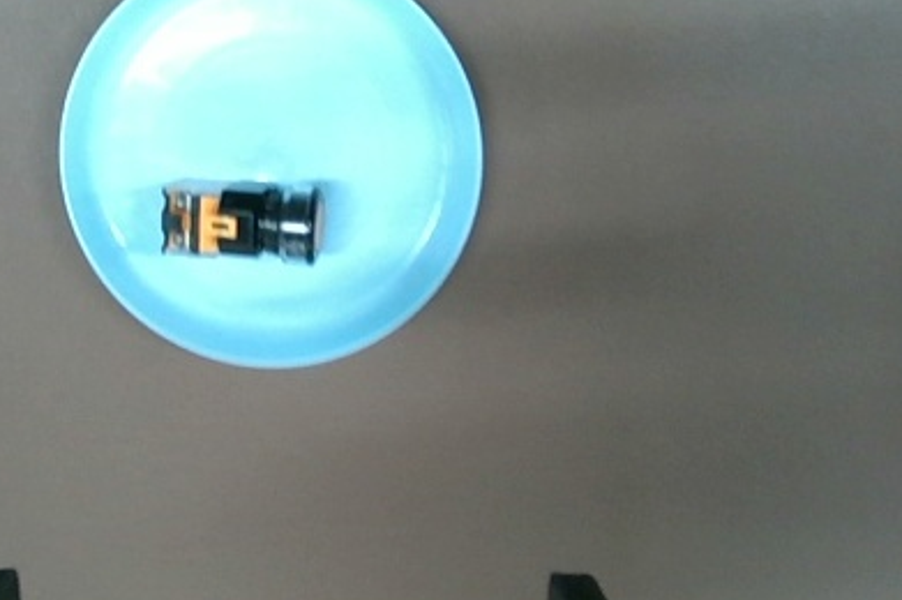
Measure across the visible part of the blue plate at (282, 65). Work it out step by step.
Real span ~ 18.4 cm
Opposite edges: (61, 155), (480, 155)
Apparent span = 480 - 61 = 419 px
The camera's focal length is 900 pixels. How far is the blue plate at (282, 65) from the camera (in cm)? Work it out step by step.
Distance from the camera = focal length * real span / apparent span = 900 * 18.4 / 419 = 39.5 cm
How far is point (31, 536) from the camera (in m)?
0.460
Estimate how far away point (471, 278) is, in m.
0.427
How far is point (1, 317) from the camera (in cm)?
43.0
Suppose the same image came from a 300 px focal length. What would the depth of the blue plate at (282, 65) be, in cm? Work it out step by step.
Distance from the camera = focal length * real span / apparent span = 300 * 18.4 / 419 = 13.2 cm
